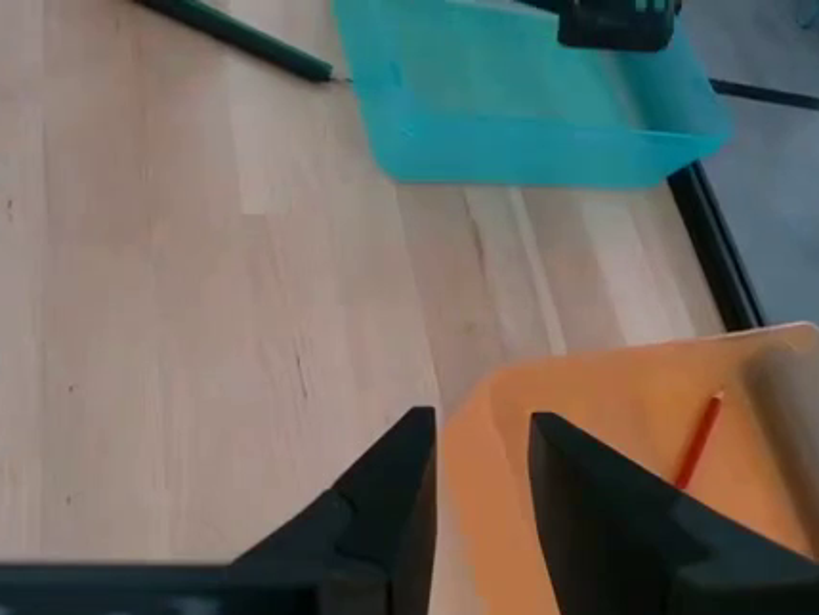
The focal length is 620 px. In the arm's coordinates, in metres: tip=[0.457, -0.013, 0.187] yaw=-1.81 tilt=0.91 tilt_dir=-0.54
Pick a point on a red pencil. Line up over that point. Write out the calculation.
Red pencil: at (695, 445)
Going straight down, the gripper lands at: (277, 581)
Offset right in the image ≈ 0.252 m
Offset up in the image ≈ 0.092 m
Image right, in the arm's axes = (cos(yaw), sin(yaw)) = (cos(-1.81), sin(-1.81)) = (-0.237, -0.972)
Image up, in the arm's axes = (-sin(yaw), cos(yaw)) = (0.972, -0.237)
Move = offset right × image right + offset up × image up = 0.252 × (-0.237, -0.972) + 0.092 × (0.972, -0.237) = (0.030, -0.267) m
Target = tip + move = (0.457, -0.013) + (0.030, -0.267) = (0.487, -0.280) m
Length of the move = √(0.030² + (-0.267)²) = 0.269 m
Lined up before moving (within 0.02 m)? 0.269 ≥ 0.02, so no
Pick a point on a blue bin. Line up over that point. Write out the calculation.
Blue bin: at (493, 123)
Going straight down, the gripper lands at: (277, 581)
Offset right in the image ≈ 0.081 m
Offset up in the image ≈ 0.240 m
Image right, in the arm's axes = (cos(yaw), sin(yaw)) = (cos(-1.81), sin(-1.81)) = (-0.237, -0.972)
Image up, in the arm's axes = (-sin(yaw), cos(yaw)) = (0.972, -0.237)
Move = offset right × image right + offset up × image up = 0.081 × (-0.237, -0.972) + 0.240 × (0.972, -0.237) = (0.214, -0.136) m
Target = tip + move = (0.457, -0.013) + (0.214, -0.136) = (0.671, -0.149) m
Length of the move = √(0.214² + (-0.136)²) = 0.254 m
Lined up before moving (within 0.02 m)? 0.254 ≥ 0.02, so no
